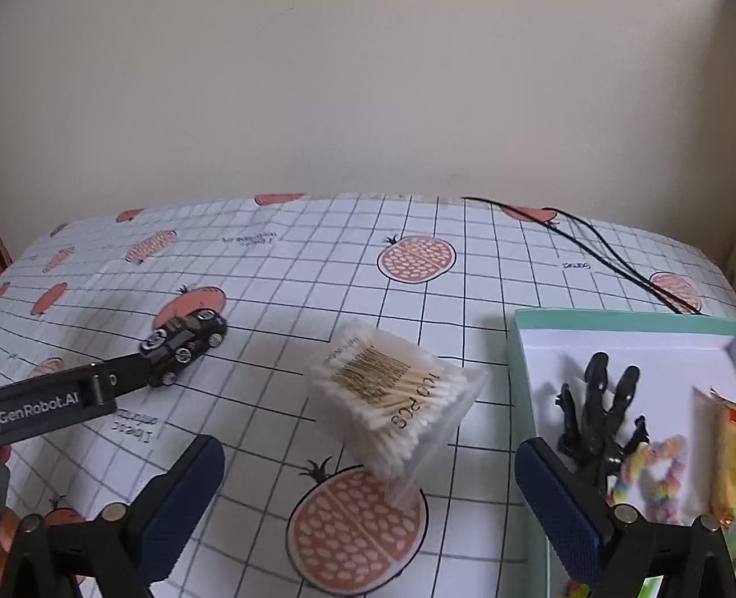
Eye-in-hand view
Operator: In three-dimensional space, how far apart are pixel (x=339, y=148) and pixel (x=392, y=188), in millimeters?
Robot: Around 79 mm.
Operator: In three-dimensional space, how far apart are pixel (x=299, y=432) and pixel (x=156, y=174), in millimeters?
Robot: Around 492 mm.
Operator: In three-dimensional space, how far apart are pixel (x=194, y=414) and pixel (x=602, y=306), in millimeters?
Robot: Around 296 mm.
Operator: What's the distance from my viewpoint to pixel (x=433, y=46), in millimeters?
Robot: Looks like 292 mm.
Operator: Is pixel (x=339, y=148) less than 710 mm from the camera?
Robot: yes
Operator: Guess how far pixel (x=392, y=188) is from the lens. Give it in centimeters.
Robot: Roughly 41 cm.
